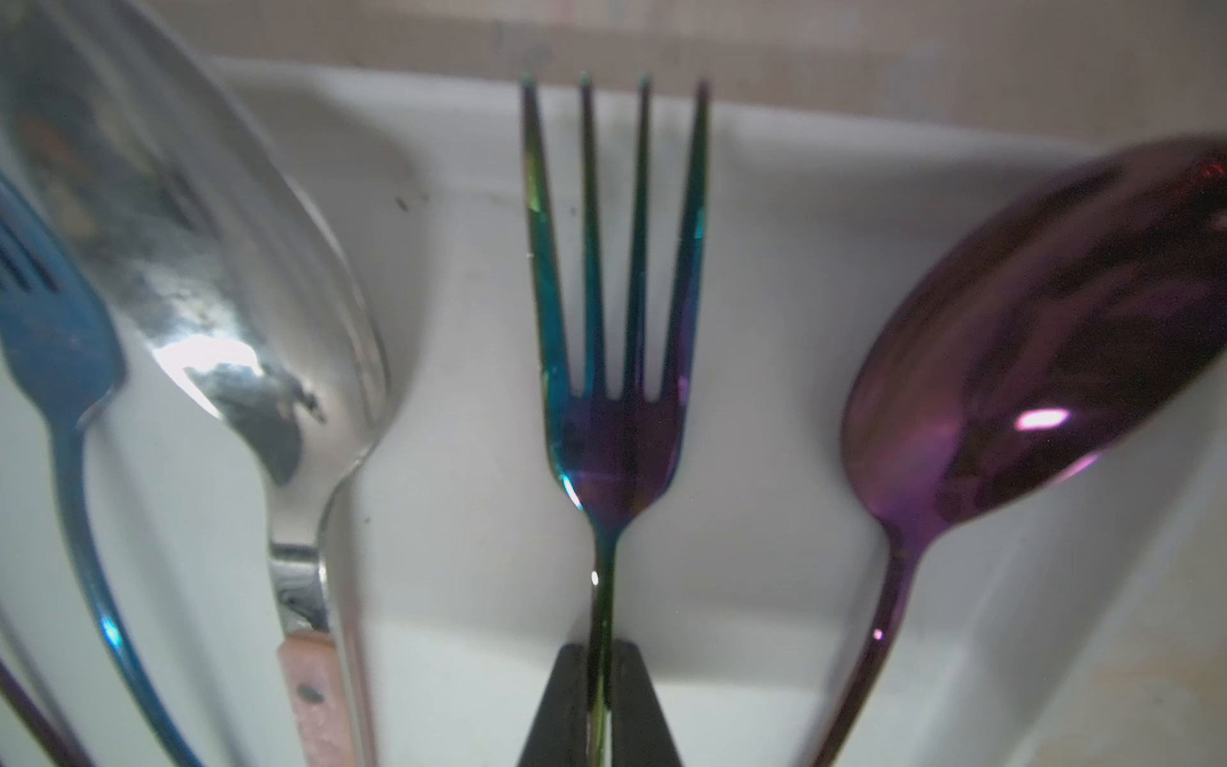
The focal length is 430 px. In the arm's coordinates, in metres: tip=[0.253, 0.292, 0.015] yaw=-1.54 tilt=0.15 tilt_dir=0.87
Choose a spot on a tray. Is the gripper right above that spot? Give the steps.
Tray: at (464, 332)
Spot straight below the gripper: (630, 643)
Offset right in the picture ≈ -0.027 m
Offset up in the picture ≈ 0.065 m
Picture right, in the arm's axes = (cos(yaw), sin(yaw)) = (cos(-1.54), sin(-1.54)) = (0.031, -1.000)
Picture up, in the arm's axes = (-sin(yaw), cos(yaw)) = (1.000, 0.031)
Move = offset right * picture right + offset up * picture up = -0.027 * (0.031, -1.000) + 0.065 * (1.000, 0.031) = (0.064, 0.029) m
Target = tip + move = (0.253, 0.292) + (0.064, 0.029) = (0.317, 0.321) m
Distance to move = sqrt(0.064^2 + 0.029^2) = 0.070 m
Lined up (within 0.02 m)? 0.070 >= 0.02, so no
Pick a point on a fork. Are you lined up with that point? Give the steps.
Fork: at (613, 425)
Spot straight below the gripper: (630, 643)
Offset right in the picture ≈ -0.003 m
Offset up in the picture ≈ 0.052 m
Picture right, in the arm's axes = (cos(yaw), sin(yaw)) = (cos(-1.54), sin(-1.54)) = (0.031, -1.000)
Picture up, in the arm's axes = (-sin(yaw), cos(yaw)) = (1.000, 0.031)
Move = offset right * picture right + offset up * picture up = -0.003 * (0.031, -1.000) + 0.052 * (1.000, 0.031) = (0.052, 0.005) m
Target = tip + move = (0.253, 0.292) + (0.052, 0.005) = (0.305, 0.297) m
Distance to move = sqrt(0.052^2 + 0.005^2) = 0.052 m
Lined up (within 0.02 m)? 0.052 >= 0.02, so no
